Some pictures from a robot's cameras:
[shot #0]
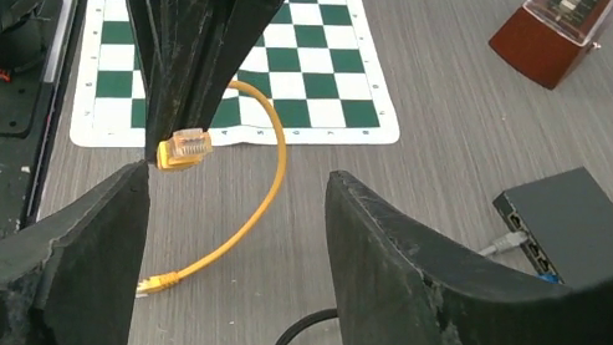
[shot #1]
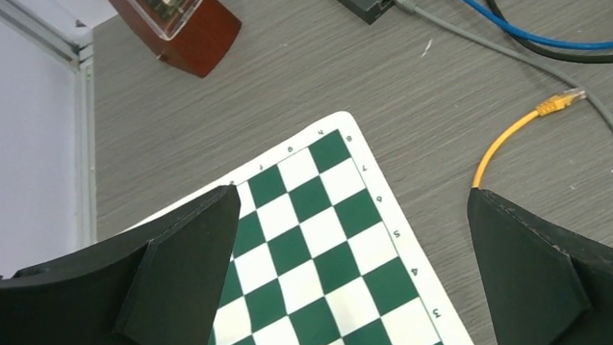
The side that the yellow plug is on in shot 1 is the right.
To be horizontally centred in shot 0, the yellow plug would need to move right.
